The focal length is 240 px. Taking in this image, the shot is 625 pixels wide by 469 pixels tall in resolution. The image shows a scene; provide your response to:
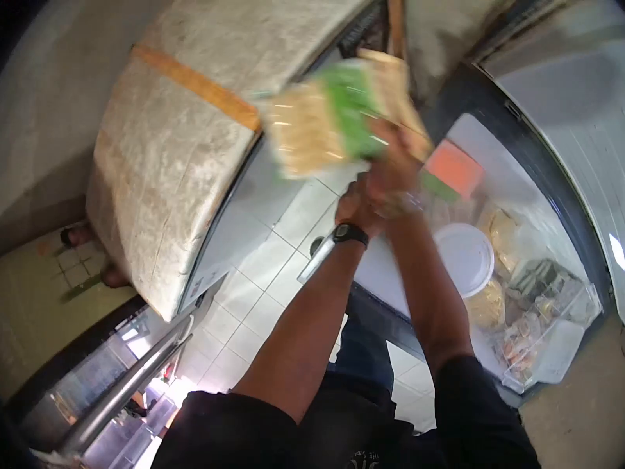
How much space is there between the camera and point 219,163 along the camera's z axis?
0.435 m

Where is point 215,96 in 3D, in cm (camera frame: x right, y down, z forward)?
(-20.0, -27.4, 39.5)

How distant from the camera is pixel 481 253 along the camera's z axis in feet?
2.046

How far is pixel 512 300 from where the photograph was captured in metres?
0.778

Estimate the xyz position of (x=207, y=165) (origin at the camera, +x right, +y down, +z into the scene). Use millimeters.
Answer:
(-214, -138, 442)

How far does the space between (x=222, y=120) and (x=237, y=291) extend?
1318mm

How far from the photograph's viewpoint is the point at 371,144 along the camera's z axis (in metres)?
0.286

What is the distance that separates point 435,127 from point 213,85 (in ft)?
1.517

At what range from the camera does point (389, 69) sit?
24.6 cm

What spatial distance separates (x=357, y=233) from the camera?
44.0 centimetres

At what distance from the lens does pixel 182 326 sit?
133.6 cm

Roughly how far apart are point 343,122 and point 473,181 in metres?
0.603

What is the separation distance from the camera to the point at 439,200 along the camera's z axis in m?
0.826

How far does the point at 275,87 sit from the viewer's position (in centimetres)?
37.4

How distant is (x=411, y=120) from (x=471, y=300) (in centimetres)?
81.7

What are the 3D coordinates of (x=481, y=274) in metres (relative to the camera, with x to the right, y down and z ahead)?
(0.522, 0.123, 0.604)
